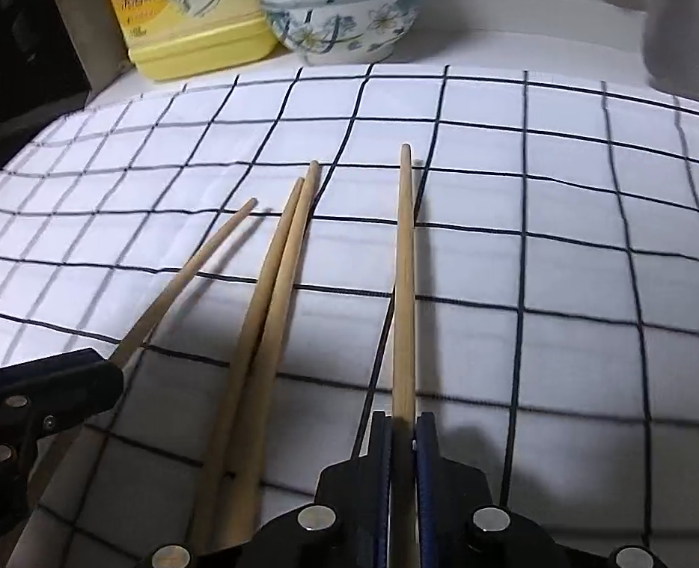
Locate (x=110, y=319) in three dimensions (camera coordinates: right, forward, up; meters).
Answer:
(-0.110, 0.190, -0.014)

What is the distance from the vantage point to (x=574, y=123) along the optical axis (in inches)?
8.68

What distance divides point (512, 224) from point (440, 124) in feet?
0.27

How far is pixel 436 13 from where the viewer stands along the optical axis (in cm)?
33.7

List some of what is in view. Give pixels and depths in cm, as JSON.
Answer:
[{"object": "cloth", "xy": [585, 278], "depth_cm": 16.4}]

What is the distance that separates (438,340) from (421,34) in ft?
0.97

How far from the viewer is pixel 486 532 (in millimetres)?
67

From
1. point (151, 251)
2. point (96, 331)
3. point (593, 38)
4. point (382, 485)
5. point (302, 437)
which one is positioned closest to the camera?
point (382, 485)

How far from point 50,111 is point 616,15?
1.819 feet

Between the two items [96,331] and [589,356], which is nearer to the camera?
[589,356]

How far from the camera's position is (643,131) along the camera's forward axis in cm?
21.0

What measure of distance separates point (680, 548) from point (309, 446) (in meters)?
0.12

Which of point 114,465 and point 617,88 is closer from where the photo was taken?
point 114,465

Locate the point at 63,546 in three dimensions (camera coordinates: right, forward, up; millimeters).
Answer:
(-109, 125, -92)

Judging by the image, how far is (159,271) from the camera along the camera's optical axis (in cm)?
20.3

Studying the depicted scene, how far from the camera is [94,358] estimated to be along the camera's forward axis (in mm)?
150

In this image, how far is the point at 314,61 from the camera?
30.5cm

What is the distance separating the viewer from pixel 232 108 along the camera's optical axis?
28.0 centimetres
